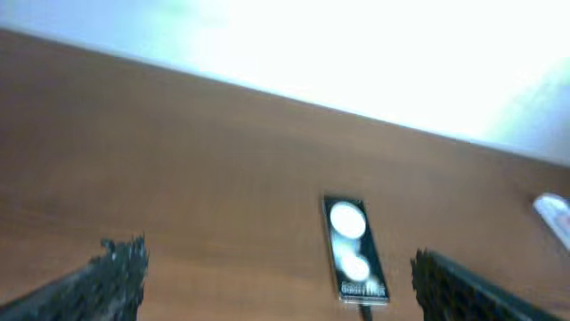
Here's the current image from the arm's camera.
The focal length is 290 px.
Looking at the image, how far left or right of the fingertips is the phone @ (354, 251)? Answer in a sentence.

With respect to the gripper tips, the lateral displacement of the phone @ (354, 251) is 0.096 meters to the right.

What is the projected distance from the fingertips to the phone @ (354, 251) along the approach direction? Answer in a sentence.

In the pointing direction, the distance still to close between the jaws and the phone @ (354, 251) is 0.233 meters.

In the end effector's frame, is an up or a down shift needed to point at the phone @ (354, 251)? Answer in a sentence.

In gripper coordinates, pointing straight at the phone @ (354, 251) requires the gripper to move down.

